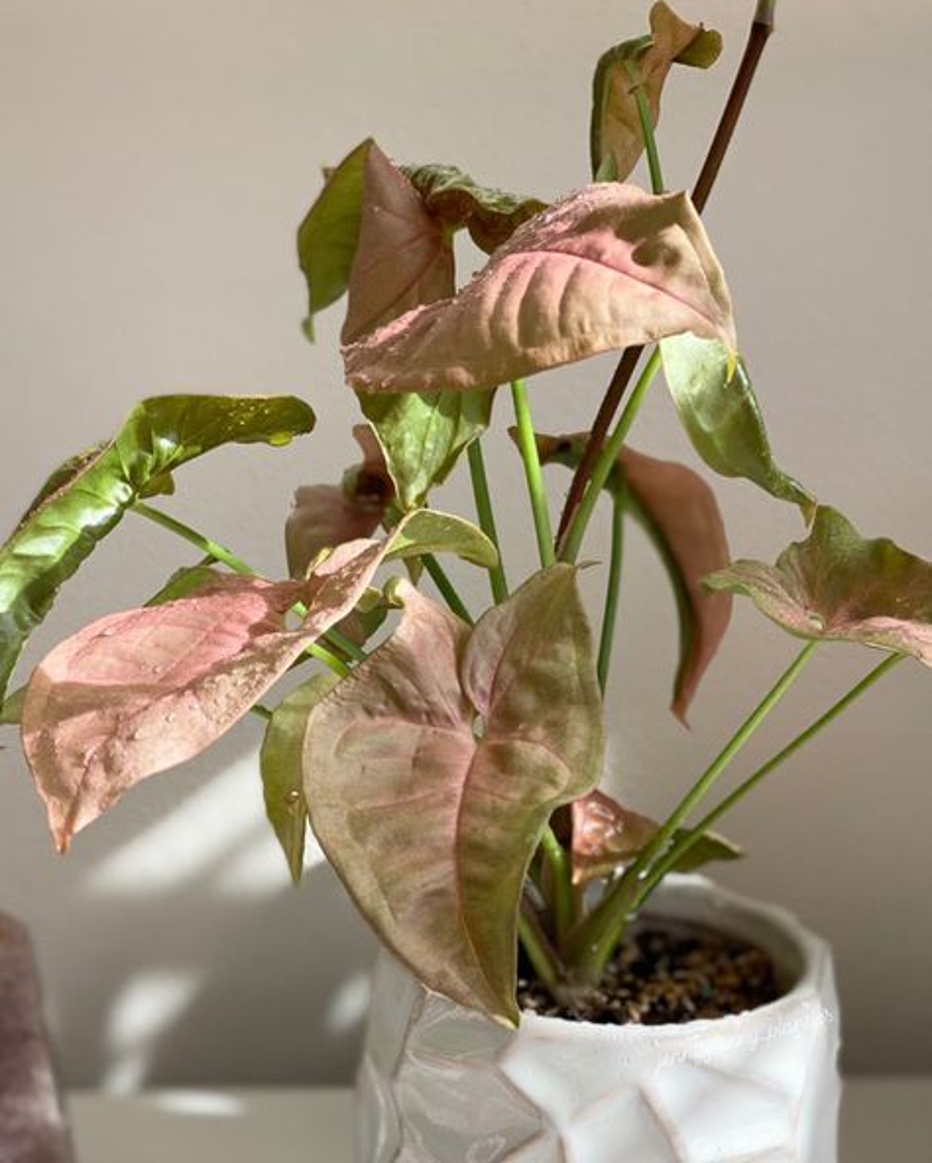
What's the camera depth reading for the textured planter at x=612, y=1069 in cm?
64.0
Tell me the distance between the camera and the green stem at x=636, y=875. [cm]
68.0
In this image, is the arrowhead-shaped leaf at x=455, y=778 narrower than 10 cm?
Yes
